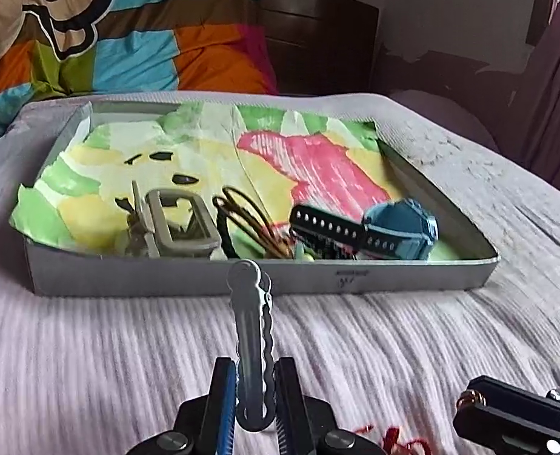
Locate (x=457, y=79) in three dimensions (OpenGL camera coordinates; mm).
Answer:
(704, 604, -1277)

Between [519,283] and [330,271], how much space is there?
20.4 cm

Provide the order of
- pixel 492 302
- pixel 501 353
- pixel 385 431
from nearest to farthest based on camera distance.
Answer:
1. pixel 385 431
2. pixel 501 353
3. pixel 492 302

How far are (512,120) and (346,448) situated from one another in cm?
129.9

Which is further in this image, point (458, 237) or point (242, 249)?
point (458, 237)

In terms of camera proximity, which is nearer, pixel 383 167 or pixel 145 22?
pixel 383 167

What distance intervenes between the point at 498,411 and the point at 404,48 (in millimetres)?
1775

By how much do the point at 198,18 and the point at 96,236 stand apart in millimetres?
1270

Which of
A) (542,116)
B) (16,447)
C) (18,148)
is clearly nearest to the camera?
(16,447)

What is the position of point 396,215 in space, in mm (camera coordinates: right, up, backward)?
(92, 11, -286)

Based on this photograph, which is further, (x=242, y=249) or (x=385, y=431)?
(x=242, y=249)

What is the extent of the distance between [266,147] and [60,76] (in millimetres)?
994

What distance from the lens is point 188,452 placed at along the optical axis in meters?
0.07

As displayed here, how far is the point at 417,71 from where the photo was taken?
148.9cm

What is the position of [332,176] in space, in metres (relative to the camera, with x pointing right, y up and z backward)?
(0.055, 0.053, -0.384)

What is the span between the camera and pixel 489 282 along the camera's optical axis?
0.949 ft

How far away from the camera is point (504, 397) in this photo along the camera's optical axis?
13.9 cm

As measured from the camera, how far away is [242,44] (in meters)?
1.31

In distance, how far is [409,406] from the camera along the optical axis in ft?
0.58

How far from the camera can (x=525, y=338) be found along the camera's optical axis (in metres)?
0.23

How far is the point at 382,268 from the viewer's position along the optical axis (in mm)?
225

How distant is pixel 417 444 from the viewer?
0.16 m

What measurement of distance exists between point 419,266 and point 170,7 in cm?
131.0
